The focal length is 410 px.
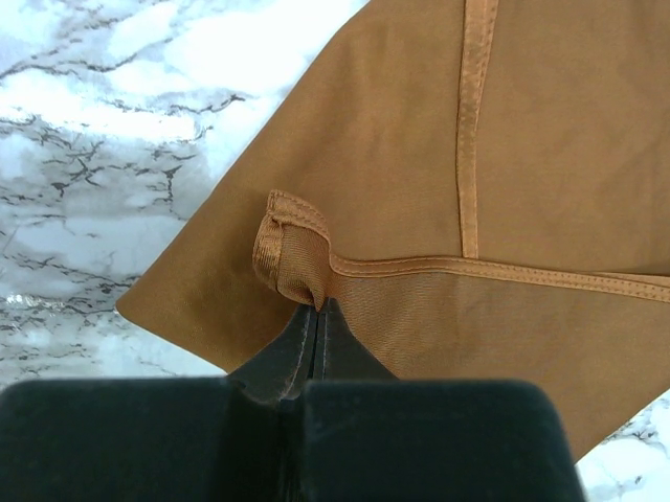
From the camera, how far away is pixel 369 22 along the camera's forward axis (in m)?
0.156

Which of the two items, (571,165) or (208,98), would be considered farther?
(571,165)

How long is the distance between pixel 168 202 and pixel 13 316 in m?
0.078

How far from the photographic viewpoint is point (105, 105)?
6.11 inches

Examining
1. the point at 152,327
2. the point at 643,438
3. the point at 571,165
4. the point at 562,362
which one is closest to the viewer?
the point at 152,327

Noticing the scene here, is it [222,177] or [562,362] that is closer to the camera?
[222,177]

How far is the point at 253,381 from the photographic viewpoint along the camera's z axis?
76 mm

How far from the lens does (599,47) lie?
7.22 inches

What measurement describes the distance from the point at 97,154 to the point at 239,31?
0.238 feet

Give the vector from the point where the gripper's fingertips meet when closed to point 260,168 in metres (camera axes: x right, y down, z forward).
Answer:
(-0.023, -0.051, 0.006)

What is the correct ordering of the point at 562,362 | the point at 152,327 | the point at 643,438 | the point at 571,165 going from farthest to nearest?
the point at 643,438 → the point at 562,362 → the point at 571,165 → the point at 152,327

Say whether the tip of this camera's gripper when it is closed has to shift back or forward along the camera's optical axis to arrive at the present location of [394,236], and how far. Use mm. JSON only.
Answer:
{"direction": "forward", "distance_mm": 33}

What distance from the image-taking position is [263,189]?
0.156 meters

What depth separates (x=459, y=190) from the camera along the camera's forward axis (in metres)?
0.182

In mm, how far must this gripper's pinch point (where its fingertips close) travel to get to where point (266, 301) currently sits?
29

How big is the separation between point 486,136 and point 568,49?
0.054 m

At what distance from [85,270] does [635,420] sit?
0.298 meters

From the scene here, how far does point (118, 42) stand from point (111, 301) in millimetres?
102

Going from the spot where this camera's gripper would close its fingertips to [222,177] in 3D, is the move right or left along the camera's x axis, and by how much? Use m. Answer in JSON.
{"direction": "left", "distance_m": 0.041}

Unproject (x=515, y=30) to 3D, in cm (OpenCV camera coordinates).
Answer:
(7.7, -9.6, 17.5)

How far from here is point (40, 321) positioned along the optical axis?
16.7 centimetres

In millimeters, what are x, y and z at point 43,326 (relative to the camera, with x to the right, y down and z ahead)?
(-122, 30, 168)

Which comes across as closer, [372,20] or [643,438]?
[372,20]

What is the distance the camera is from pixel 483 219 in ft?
0.618

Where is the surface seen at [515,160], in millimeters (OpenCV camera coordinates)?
(81, -42, 186)

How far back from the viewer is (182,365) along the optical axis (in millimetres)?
182

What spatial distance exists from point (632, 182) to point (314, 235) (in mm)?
167
